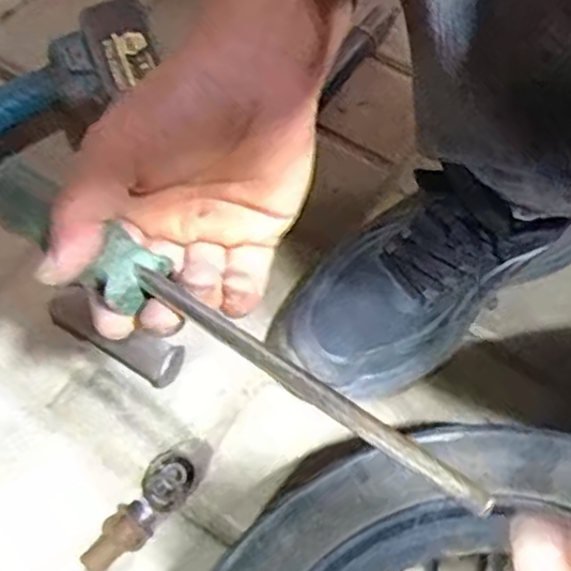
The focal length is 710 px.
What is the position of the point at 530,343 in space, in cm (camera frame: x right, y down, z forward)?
(18.1, 4.3, 51.1)

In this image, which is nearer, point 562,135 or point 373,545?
point 562,135

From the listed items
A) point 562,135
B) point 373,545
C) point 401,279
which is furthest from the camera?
point 401,279

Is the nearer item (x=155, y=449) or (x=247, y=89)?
(x=247, y=89)

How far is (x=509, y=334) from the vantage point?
0.509 m

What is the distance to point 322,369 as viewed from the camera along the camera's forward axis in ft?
1.503

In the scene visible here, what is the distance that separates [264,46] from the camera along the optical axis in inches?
10.82

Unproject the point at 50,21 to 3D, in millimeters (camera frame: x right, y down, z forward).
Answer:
(-221, -253, 693)

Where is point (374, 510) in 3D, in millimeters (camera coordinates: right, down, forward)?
(51, 123, 404)

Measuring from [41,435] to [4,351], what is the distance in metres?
0.067

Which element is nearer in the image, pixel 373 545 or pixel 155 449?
pixel 373 545

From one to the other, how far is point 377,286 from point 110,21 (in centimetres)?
30.4

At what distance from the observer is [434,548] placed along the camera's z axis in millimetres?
401

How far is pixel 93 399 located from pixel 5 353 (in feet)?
0.235

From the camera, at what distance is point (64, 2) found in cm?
69.5

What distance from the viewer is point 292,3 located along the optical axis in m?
0.280

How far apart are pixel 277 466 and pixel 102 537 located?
0.363ft

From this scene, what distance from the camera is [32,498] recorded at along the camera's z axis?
485 millimetres

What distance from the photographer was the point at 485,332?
0.510 m

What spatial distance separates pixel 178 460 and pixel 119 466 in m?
0.039

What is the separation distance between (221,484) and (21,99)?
33.0cm

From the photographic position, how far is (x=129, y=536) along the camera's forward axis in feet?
1.492

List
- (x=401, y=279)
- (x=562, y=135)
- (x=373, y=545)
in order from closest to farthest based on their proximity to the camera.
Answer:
(x=562, y=135) → (x=373, y=545) → (x=401, y=279)
